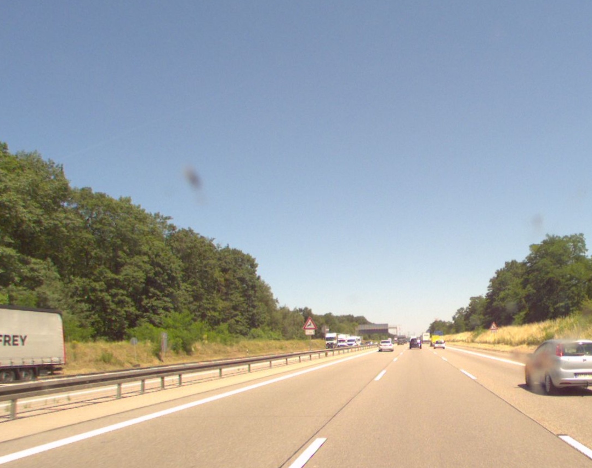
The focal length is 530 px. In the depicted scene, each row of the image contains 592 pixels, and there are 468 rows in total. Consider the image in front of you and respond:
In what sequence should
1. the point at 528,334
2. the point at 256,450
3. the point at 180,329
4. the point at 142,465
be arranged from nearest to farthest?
1. the point at 142,465
2. the point at 256,450
3. the point at 528,334
4. the point at 180,329

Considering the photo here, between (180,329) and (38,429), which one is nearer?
(38,429)

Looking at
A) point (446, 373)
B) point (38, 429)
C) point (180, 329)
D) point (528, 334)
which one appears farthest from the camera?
point (180, 329)

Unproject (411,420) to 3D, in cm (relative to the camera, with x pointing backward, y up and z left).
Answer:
(-921, -335, -212)

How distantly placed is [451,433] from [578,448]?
2.06 m

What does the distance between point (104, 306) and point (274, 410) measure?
7256 centimetres

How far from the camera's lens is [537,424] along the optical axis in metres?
8.00

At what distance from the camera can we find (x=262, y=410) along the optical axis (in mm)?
11577

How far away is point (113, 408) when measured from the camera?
43.2ft

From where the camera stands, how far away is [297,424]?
9217 mm

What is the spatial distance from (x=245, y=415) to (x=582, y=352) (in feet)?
25.9

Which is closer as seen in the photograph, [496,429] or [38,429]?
[496,429]

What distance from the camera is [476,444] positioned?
6722 mm

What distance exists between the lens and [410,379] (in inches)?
733

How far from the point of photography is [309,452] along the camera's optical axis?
22.4 feet

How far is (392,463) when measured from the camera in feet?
19.4

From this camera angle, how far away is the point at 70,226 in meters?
74.1

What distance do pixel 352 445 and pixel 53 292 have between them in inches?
2343

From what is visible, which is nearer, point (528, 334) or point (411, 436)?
point (411, 436)

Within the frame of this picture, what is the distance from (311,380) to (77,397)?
7.49 metres

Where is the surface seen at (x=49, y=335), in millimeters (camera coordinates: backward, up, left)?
(-32340, -5765, 13163)

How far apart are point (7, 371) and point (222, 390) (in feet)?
37.4

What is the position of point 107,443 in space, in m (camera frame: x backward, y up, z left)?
(-8.42, -3.17, 2.78)
